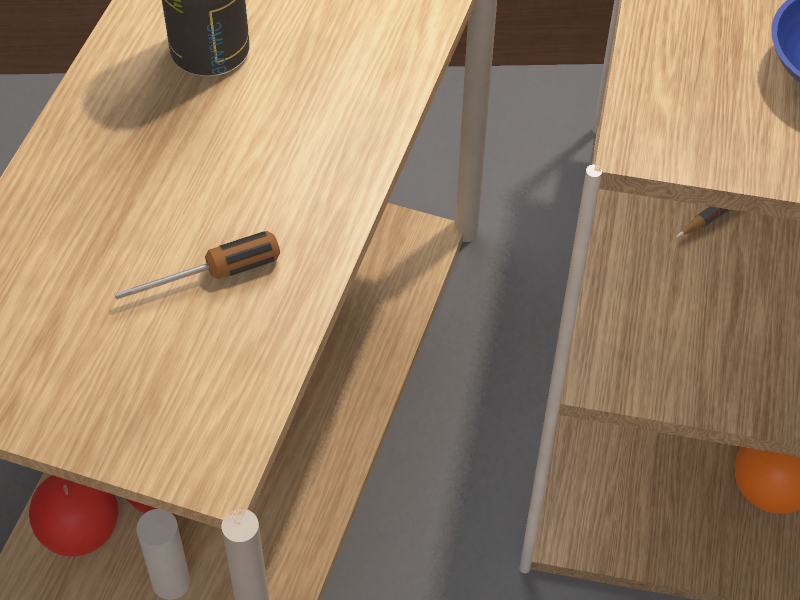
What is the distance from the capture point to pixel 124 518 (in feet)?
3.824

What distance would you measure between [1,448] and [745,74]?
0.452 m

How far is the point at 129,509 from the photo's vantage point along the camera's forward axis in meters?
1.170

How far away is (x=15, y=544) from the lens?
3.781 feet

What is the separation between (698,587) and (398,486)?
9.29 inches

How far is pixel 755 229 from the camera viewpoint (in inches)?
41.06

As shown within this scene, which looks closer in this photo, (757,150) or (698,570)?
(757,150)

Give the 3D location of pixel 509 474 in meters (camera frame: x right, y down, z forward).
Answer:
(0.084, 0.134, 1.204)

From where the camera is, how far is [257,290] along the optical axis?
3.056 ft

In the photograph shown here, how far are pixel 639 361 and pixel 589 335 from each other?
0.118ft

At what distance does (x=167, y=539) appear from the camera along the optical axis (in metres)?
1.059

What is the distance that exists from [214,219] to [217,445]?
160 mm

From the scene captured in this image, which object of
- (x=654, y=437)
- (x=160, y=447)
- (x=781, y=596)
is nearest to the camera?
(x=160, y=447)

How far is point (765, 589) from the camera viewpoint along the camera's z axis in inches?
44.74

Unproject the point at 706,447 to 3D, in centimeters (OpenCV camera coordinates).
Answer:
(23.6, 11.4, 120.4)

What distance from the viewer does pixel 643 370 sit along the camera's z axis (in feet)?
3.210

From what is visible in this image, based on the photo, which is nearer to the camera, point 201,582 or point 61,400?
point 61,400

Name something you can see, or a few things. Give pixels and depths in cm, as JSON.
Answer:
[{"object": "cylinder", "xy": [163, 553], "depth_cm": 106.7}]
